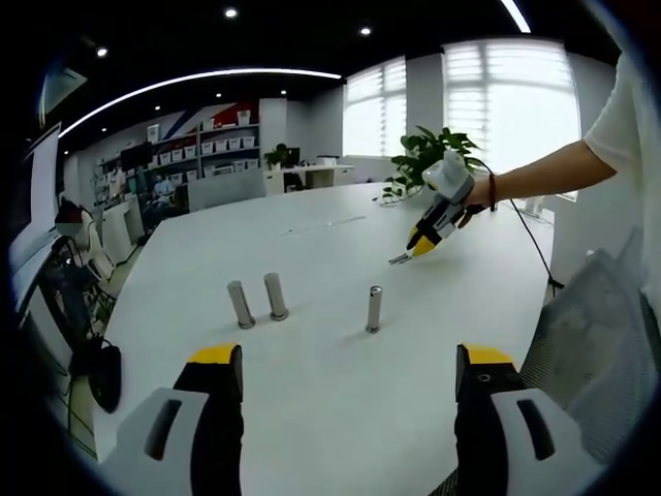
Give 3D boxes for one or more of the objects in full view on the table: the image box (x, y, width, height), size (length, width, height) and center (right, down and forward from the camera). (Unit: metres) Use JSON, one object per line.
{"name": "silver metal cylinder", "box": [366, 285, 16, 49], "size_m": [0.014, 0.009, 0.062], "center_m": [0.051, 0.076, 0.249]}

